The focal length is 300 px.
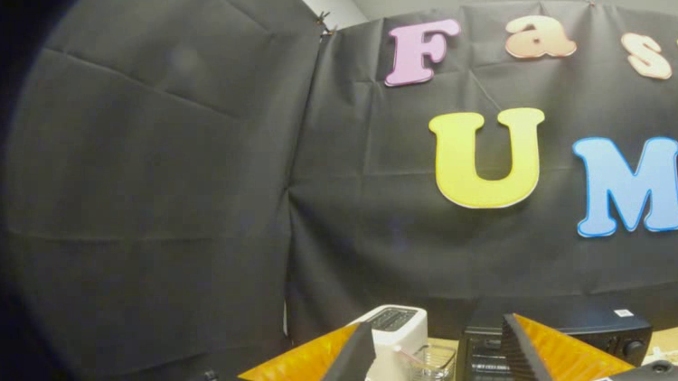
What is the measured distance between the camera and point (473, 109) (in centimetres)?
80.2

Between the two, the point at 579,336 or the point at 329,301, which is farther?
the point at 329,301

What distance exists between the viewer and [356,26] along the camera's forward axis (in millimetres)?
1242

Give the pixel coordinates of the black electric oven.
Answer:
[486, 354]

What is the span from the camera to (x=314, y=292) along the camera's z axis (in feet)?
3.136

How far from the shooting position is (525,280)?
2.011ft

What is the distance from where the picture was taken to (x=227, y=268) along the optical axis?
76.9cm

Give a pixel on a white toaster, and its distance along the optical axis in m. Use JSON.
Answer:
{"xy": [395, 346], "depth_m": 0.455}

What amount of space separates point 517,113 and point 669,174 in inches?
21.12

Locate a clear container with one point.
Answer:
(432, 371)

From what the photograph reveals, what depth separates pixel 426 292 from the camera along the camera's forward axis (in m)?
0.762

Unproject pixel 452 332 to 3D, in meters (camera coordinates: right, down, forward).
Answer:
(0.303, 0.483, 0.710)

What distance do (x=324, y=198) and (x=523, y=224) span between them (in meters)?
0.632

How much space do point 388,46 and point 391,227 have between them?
84.5 cm

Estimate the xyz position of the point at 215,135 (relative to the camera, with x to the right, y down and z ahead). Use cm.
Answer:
(-38.2, -17.8, 80.4)

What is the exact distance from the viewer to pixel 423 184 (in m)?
0.817

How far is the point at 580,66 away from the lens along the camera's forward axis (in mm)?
622

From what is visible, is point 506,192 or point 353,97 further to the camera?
point 353,97

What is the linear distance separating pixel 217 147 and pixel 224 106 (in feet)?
0.500

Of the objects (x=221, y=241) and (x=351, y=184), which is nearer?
(x=221, y=241)
